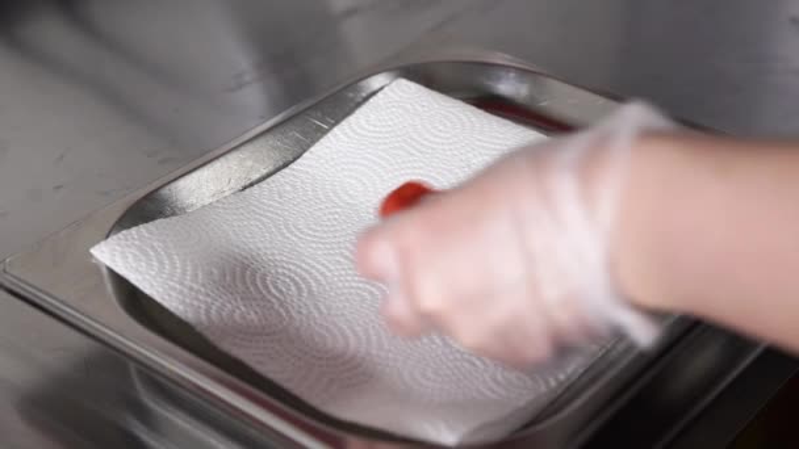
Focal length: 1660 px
What's the distance from my viewpoint to the white paper towel (cm)? Answer: 77.6
Give me the width of the white paper towel, please. Answer in cm. Answer: 21.0
Checking: how far is the transparent latex glove from my camera right now (cm)? Answer: 62.1
